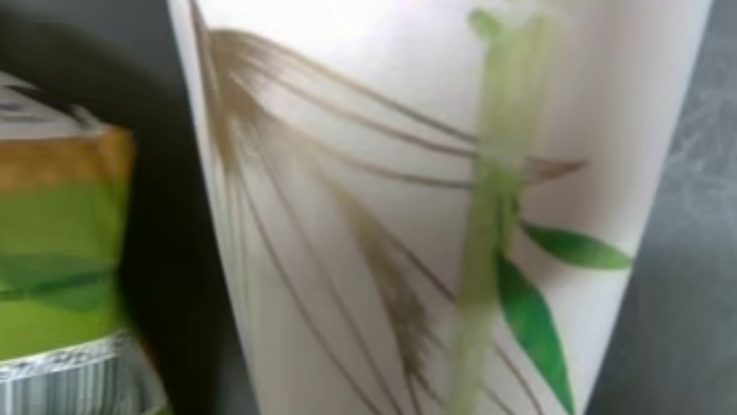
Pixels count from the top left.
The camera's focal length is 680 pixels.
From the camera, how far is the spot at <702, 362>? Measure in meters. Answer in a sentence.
From the lens, the spot at <702, 362> is about 0.096 m away.
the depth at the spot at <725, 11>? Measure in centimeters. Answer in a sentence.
The depth of the spot at <725, 11> is 8.9 cm.
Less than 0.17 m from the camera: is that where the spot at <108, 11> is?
yep
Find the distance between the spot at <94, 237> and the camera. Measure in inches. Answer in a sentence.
Looking through the camera, the spot at <94, 237> is about 3.4 in away.
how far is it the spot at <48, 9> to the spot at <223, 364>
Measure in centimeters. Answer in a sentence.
Taking depth into account, the spot at <48, 9> and the spot at <223, 364> are 6.1 cm apart.
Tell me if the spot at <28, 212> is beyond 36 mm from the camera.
yep
